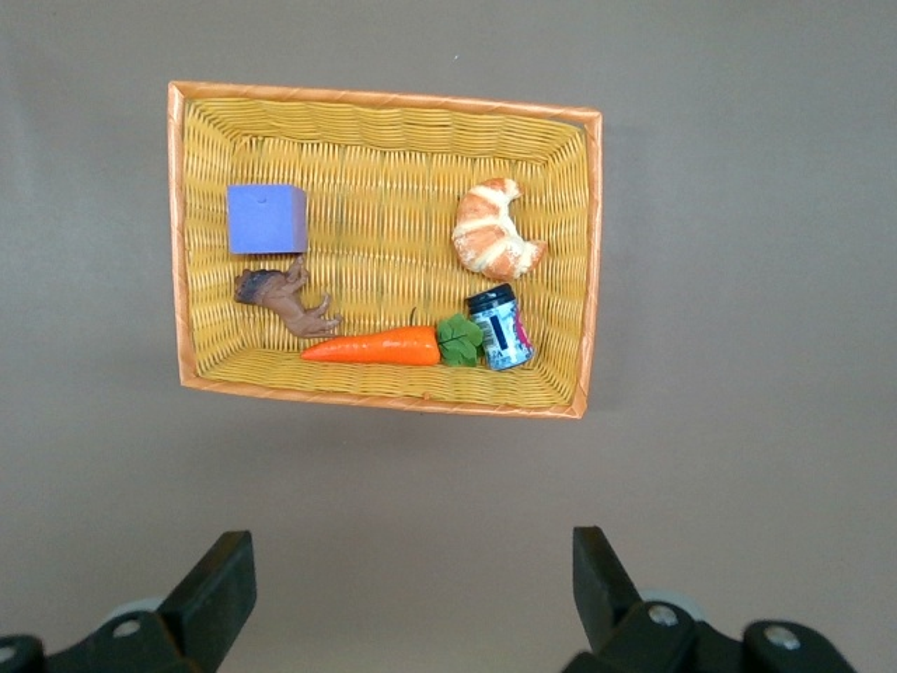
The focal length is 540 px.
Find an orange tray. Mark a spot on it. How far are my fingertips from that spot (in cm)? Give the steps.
Where the fingertips would meet: pixel (416, 536), depth ~ 16.4 cm
Orange tray: pixel (180, 237), depth ~ 49.9 cm
Forward = object depth - fingertip depth = 49.9 - 16.4 = 33.5 cm
Right of the fingertips ~ -24.1 cm
Down from the fingertips ~ -15.3 cm
Straight-line distance = sqrt(forward**2 + right**2 + down**2) = sqrt(33.5**2 + (-24.1)**2 + (-15.3)**2) = 44.0 cm
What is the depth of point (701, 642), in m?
0.099
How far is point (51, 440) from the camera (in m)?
0.599
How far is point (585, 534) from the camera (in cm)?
14.2
